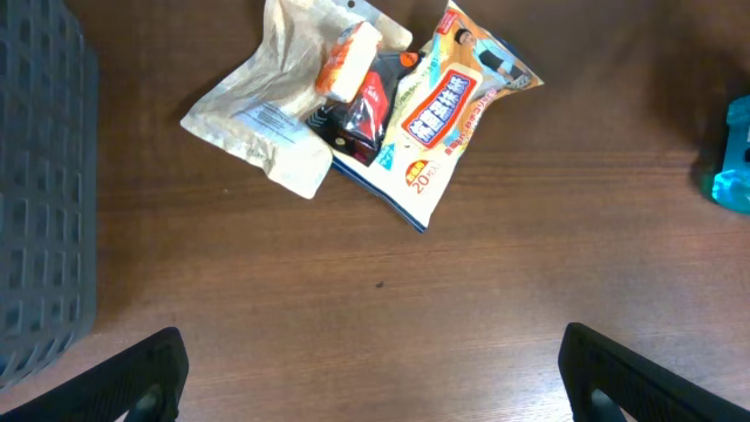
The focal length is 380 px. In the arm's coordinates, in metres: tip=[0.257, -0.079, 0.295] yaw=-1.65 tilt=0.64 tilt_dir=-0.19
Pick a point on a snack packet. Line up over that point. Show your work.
Snack packet: at (470, 72)
Going straight down, the gripper lands at: (351, 295)
Gap right in the image ≈ 0.115 m
Gap up in the image ≈ 0.224 m
Image right, in the arm's axes = (cos(yaw), sin(yaw)) = (cos(-1.65), sin(-1.65)) = (-0.079, -0.997)
Image up, in the arm's axes = (-sin(yaw), cos(yaw)) = (0.997, -0.079)
Move = gap right * image right + gap up * image up = 0.115 * (-0.079, -0.997) + 0.224 * (0.997, -0.079) = (0.214, -0.132) m
New position = tip + move = (0.257, -0.079) + (0.214, -0.132) = (0.471, -0.211) m
Distance to move = sqrt(0.214^2 + (-0.132)^2) = 0.251 m
Lined up before moving (within 0.02 m)? 0.251 >= 0.02, so no
